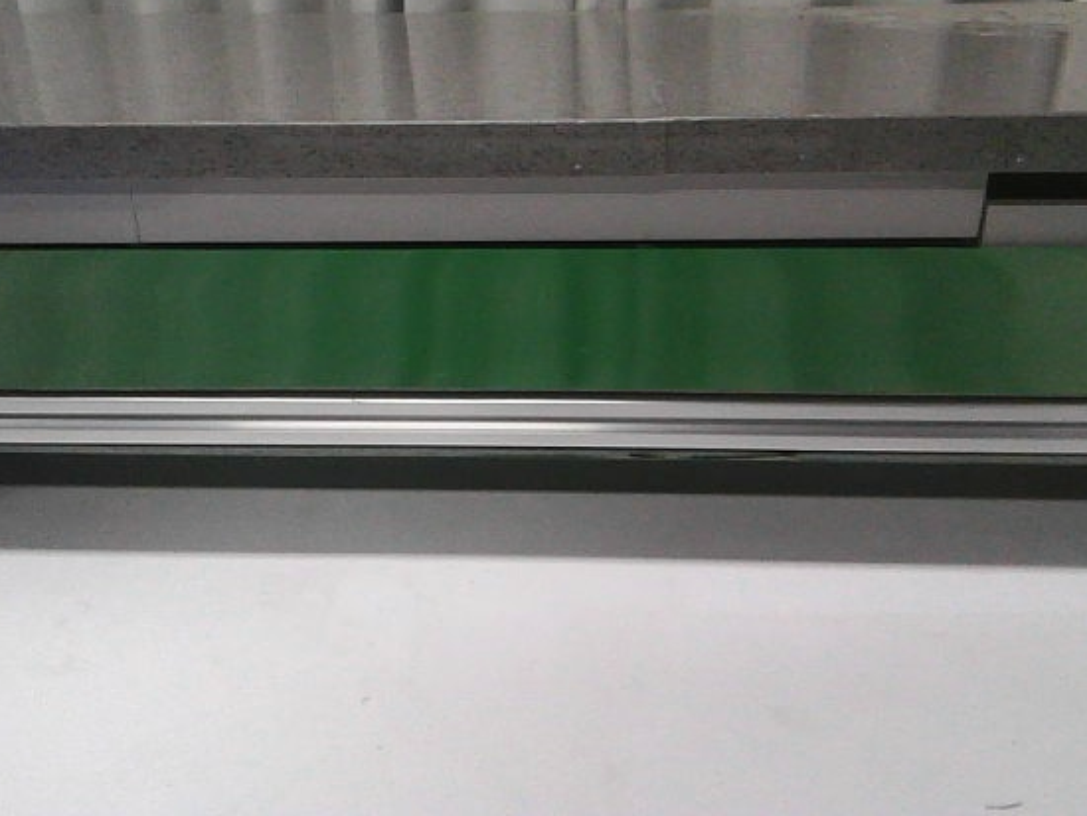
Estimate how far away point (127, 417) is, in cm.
37.0
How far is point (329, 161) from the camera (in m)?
0.659
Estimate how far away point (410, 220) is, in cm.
69.5
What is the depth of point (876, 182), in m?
0.670
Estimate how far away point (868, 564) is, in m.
0.369
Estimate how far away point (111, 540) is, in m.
0.392
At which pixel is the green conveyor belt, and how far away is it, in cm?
(939, 323), 40.3 cm
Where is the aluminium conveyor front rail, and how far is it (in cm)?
(431, 423), 36.6 cm
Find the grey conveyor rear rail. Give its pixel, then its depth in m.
(746, 216), 0.680 m
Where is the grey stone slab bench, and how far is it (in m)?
(1050, 85), 1.222 m
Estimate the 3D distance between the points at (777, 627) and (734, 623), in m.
0.015
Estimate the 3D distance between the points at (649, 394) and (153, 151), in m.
0.451
